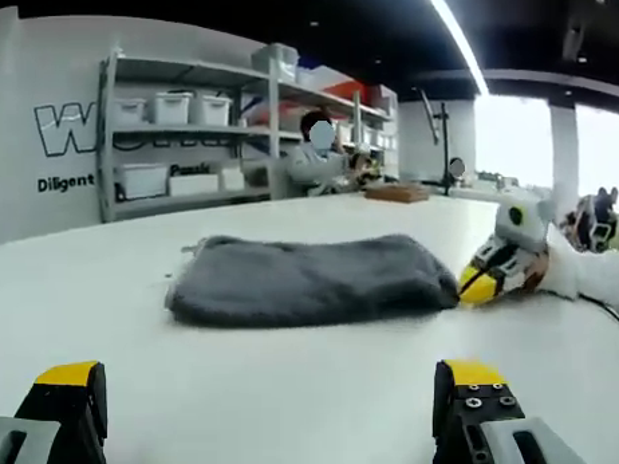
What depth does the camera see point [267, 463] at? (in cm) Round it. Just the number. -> 11
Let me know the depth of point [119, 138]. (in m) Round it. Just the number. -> 2.01
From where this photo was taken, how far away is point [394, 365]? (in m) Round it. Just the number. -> 0.20
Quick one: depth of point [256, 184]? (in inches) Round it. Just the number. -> 121
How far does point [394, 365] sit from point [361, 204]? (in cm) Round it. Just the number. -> 102
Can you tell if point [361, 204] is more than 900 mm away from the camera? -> yes
